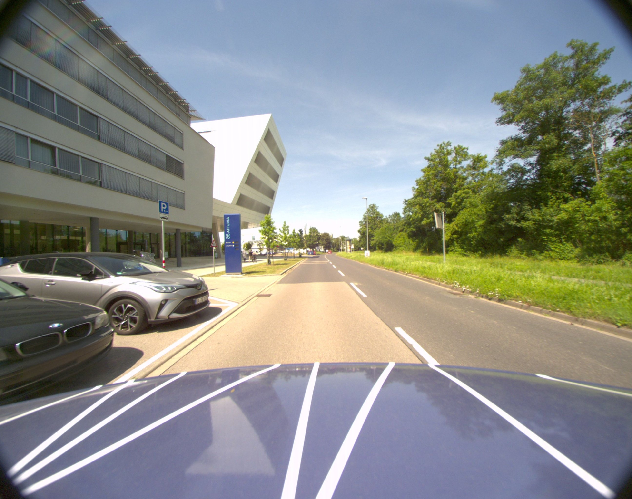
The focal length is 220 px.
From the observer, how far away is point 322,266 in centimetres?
2117

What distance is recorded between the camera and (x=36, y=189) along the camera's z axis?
12286 millimetres

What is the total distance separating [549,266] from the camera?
13391 millimetres

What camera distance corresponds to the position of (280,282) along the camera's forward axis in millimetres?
12001

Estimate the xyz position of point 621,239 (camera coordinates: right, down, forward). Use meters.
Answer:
(18.21, -0.72, 13.29)

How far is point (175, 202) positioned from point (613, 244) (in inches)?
1369

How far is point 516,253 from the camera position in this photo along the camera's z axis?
66.5 ft

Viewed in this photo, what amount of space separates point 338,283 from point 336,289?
64.8 inches

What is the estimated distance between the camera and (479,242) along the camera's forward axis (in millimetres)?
24863

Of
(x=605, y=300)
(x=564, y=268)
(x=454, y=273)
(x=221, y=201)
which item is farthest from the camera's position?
(x=221, y=201)

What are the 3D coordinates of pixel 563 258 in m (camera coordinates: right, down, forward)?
(17.74, 0.45, 16.01)

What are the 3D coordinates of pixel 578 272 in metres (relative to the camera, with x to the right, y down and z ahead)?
(12.19, 0.96, 10.33)

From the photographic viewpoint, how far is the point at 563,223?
1676cm

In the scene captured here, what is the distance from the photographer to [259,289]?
384 inches

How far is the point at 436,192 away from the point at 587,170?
17.1 metres

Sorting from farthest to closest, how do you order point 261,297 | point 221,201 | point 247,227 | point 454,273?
point 247,227 → point 221,201 → point 454,273 → point 261,297

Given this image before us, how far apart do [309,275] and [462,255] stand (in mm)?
20482

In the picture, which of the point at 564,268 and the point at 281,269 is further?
the point at 281,269

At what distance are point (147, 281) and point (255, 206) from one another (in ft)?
139

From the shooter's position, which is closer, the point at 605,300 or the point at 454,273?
the point at 605,300

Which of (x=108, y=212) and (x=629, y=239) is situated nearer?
(x=629, y=239)

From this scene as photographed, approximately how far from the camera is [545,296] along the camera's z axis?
18.3ft

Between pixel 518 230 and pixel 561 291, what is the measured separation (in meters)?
20.1
